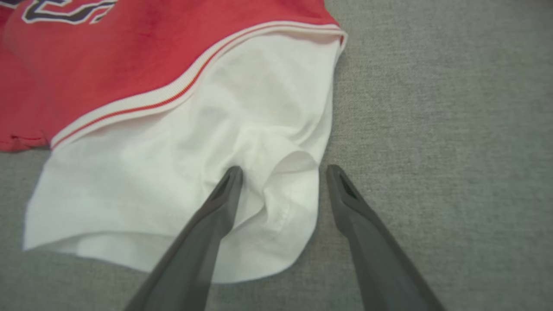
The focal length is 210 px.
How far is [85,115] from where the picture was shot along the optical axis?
102 mm

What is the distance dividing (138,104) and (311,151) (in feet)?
0.29

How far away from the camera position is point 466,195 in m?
0.08

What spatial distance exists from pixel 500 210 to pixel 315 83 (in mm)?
93

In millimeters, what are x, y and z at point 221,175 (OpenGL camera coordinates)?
(-24, -9, -96)

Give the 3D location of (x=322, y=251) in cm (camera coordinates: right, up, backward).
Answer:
(1.9, -3.9, -8.6)

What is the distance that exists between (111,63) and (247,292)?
5.34 inches

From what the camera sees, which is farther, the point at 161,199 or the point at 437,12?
the point at 437,12

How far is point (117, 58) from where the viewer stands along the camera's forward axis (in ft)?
0.38

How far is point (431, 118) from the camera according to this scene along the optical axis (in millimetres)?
97

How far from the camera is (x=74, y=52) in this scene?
117mm

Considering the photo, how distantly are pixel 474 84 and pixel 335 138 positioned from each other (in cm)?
7.3

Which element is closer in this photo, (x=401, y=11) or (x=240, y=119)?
(x=240, y=119)

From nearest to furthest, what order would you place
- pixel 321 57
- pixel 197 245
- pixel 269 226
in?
pixel 197 245, pixel 269 226, pixel 321 57

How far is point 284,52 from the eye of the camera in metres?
0.11

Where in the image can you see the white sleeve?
(259, 173)

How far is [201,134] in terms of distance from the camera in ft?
0.33

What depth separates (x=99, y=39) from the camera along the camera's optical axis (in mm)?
118
